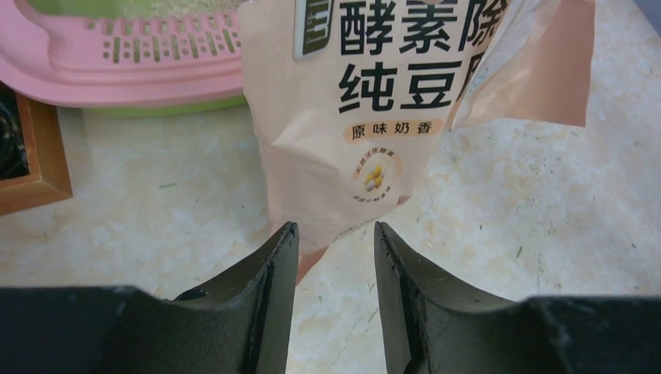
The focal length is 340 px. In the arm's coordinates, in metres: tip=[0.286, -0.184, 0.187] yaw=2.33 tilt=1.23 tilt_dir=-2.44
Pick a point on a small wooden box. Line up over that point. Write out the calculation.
Small wooden box: at (40, 188)
Spot straight below the gripper: (302, 271)
Offset right in the picture ≈ -0.206 m
Offset up in the picture ≈ 0.050 m
Picture right, in the arm's axes = (cos(yaw), sin(yaw)) = (cos(2.33), sin(2.33)) = (-0.688, 0.725)
Picture up, in the arm's axes = (-sin(yaw), cos(yaw)) = (-0.725, -0.688)
Move = offset right · picture right + offset up · picture up = -0.206 · (-0.688, 0.725) + 0.050 · (-0.725, -0.688) = (0.105, -0.184) m
New position = tip + move = (0.286, -0.184) + (0.105, -0.184) = (0.391, -0.368) m
Length of the move = √(0.105² + (-0.184)²) = 0.212 m
Already lined up (within 0.02 m)? 0.212 ≥ 0.02, so no
